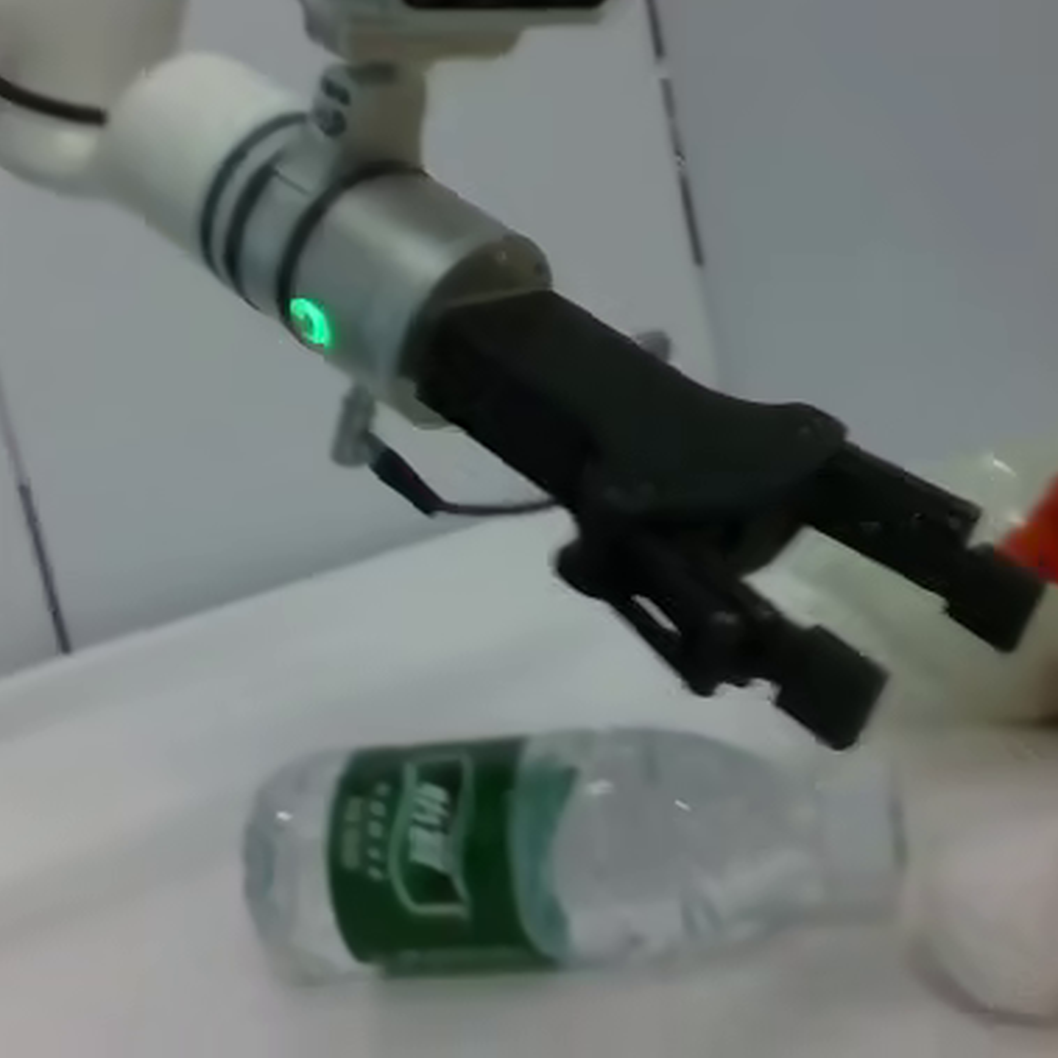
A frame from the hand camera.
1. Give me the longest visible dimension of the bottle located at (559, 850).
175 mm
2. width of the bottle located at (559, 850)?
59 mm
